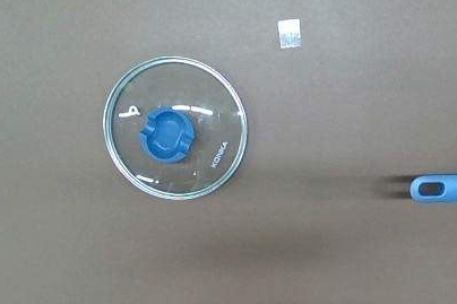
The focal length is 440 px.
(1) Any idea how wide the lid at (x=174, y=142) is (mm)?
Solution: 171mm
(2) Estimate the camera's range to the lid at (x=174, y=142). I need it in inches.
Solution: 19.2in
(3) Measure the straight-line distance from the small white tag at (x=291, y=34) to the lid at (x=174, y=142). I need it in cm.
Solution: 18.5cm
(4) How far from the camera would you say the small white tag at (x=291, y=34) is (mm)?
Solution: 509mm
